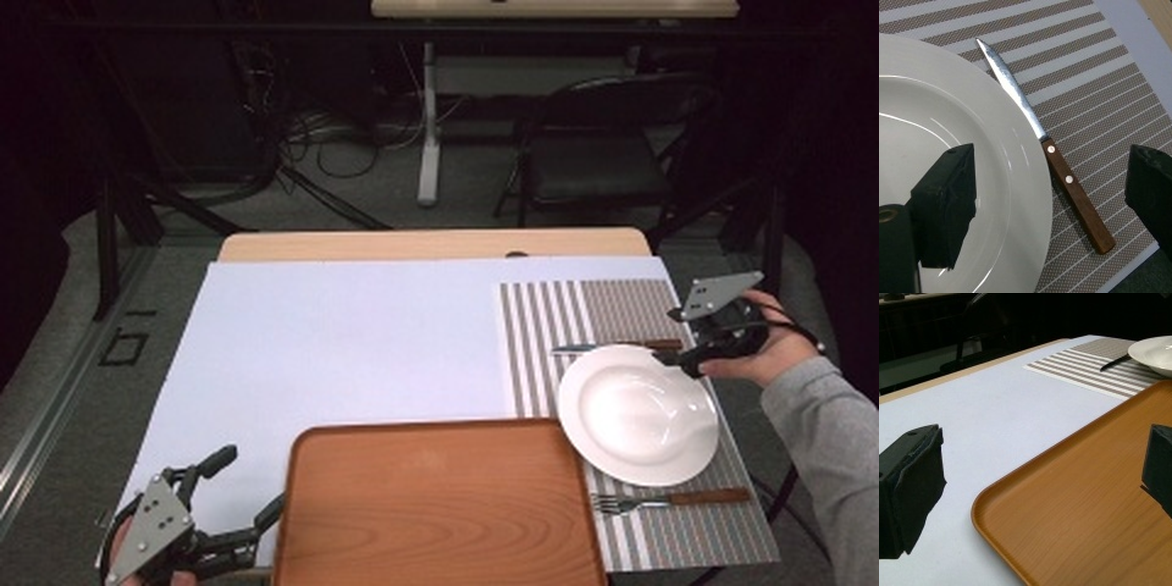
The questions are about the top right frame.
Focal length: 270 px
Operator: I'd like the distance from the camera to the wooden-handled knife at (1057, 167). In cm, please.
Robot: 20.9 centimetres
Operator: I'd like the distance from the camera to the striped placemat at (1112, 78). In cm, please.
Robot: 26.5 centimetres
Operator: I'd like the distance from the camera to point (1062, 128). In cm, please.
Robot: 23.2 centimetres
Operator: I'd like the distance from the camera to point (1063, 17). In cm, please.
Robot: 27.0 centimetres
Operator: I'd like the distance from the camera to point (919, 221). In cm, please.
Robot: 6.9 centimetres
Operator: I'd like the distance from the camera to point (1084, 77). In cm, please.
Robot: 25.5 centimetres
